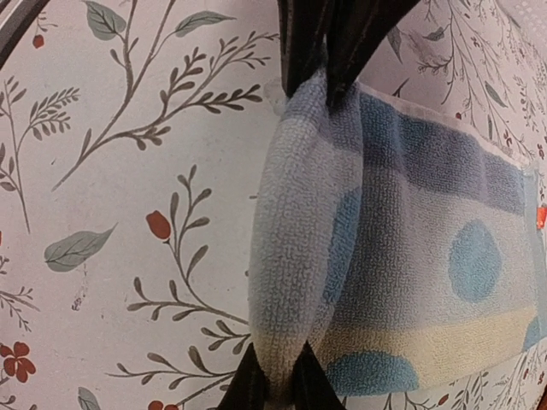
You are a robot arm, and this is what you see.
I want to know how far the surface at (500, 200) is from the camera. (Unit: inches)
5.7 inches
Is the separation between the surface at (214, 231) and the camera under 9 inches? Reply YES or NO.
YES
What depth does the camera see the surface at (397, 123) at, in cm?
12.6 centimeters
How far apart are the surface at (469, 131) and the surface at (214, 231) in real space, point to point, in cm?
16.0 centimeters
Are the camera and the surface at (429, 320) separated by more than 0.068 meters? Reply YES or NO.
YES
